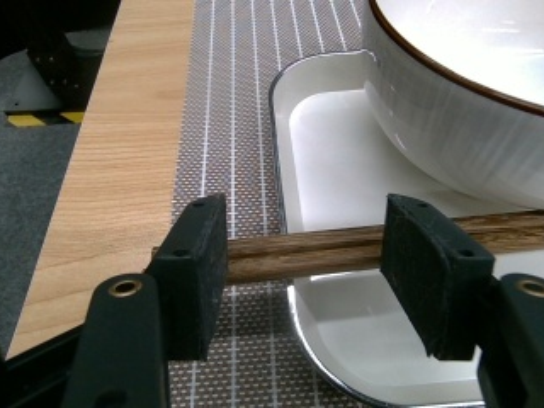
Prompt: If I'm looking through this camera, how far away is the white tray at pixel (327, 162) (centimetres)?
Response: Around 16.1 centimetres.

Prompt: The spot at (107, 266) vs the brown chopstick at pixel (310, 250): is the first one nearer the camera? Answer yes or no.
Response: No.

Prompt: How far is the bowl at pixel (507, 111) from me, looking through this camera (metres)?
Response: Around 0.083 metres.

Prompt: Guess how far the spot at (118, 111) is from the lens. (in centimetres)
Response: Around 18.8 centimetres.

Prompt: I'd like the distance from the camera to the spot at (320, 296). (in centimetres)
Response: Around 12.8 centimetres.

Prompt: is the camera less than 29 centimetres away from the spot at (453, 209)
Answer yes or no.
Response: Yes.

